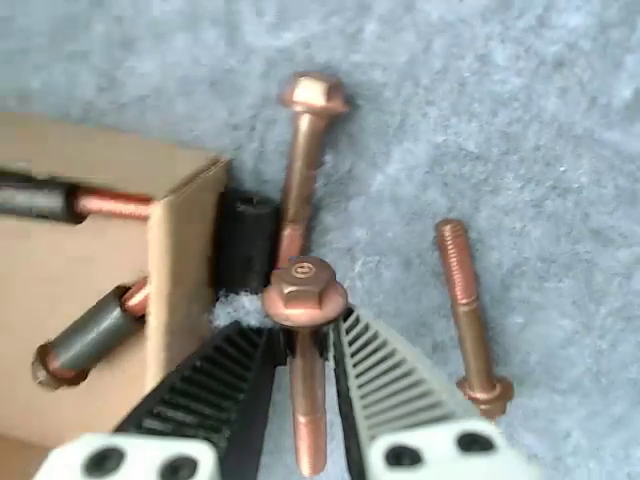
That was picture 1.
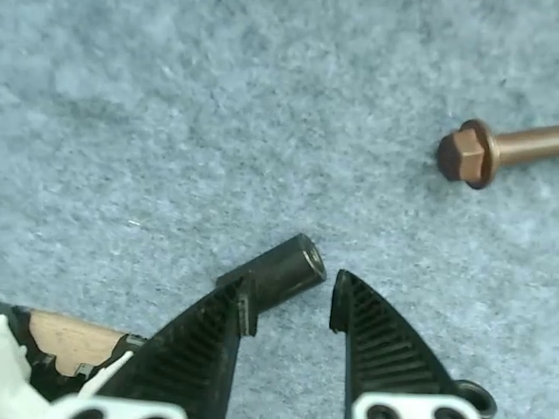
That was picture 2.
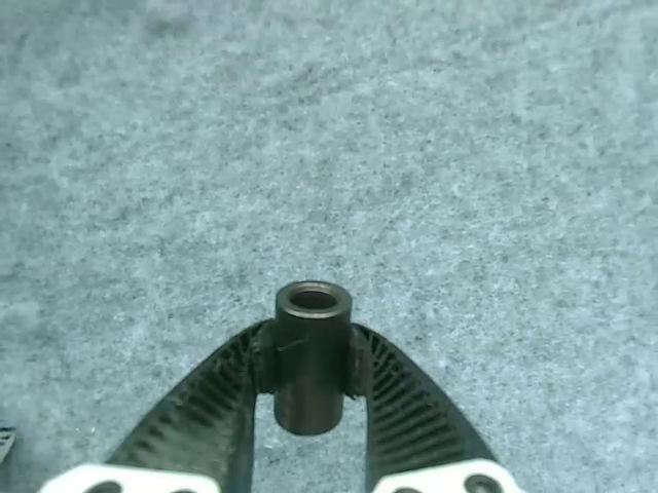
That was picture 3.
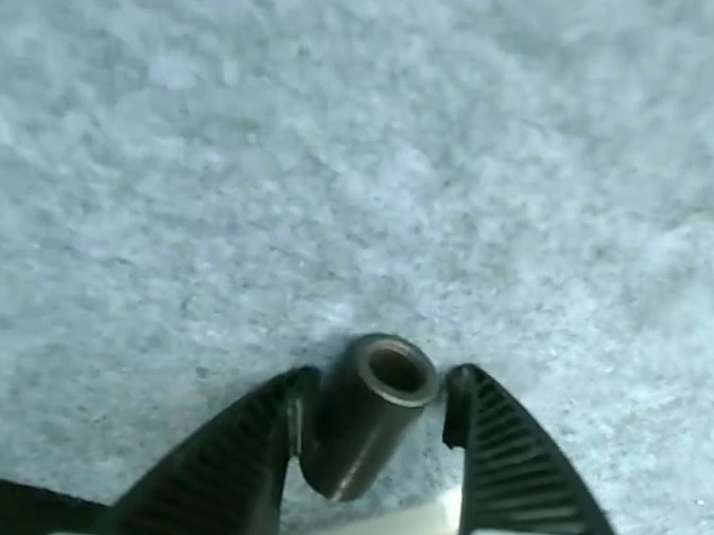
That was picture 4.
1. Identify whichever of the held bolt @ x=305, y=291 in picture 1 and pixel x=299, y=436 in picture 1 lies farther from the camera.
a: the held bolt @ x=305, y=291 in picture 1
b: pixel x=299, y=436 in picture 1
b
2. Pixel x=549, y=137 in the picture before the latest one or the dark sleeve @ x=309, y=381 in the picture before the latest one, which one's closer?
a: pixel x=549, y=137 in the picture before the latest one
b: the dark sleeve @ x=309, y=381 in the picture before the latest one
b
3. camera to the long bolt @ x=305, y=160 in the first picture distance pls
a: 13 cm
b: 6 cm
a
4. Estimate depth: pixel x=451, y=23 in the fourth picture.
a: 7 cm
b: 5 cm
a
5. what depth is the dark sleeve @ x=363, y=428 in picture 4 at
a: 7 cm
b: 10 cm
b
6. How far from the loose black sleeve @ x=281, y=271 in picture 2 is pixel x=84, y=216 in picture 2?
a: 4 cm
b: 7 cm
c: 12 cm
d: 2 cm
b
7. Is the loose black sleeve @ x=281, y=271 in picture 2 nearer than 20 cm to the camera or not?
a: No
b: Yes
b
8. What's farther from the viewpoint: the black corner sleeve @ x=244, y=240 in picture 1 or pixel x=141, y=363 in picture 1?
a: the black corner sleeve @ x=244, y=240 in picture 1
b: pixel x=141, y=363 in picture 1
b
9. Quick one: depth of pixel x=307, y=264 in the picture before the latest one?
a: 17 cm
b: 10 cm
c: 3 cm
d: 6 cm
a
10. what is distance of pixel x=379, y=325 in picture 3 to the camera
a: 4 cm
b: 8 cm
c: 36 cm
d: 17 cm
d
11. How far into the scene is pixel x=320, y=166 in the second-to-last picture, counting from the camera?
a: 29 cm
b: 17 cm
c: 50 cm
b
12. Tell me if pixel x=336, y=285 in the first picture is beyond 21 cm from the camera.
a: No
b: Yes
a
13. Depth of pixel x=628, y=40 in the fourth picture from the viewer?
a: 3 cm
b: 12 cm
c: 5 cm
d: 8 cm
d
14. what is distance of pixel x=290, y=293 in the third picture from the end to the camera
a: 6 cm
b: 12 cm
b
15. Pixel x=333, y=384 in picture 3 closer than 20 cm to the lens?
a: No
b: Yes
b
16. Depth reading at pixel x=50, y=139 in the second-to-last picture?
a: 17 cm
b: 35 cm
a
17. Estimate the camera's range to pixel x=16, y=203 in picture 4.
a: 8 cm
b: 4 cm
a
